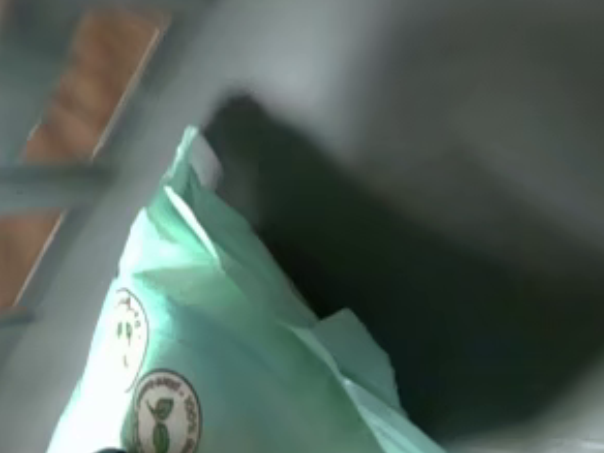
The surface at (499,327) sits 10 cm from the camera.
The surface at (280,141) sits 11 cm from the camera.
The surface at (532,276) sits 9 cm from the camera.
The surface at (385,257) sits 10 cm from the camera.
